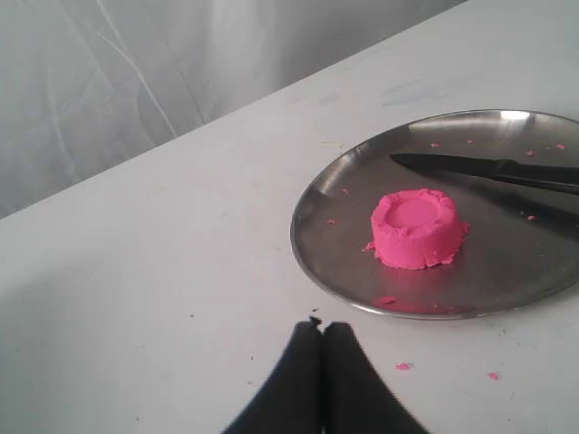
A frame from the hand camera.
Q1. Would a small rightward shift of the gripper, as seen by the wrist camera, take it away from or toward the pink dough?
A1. toward

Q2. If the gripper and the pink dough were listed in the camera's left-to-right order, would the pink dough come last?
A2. yes

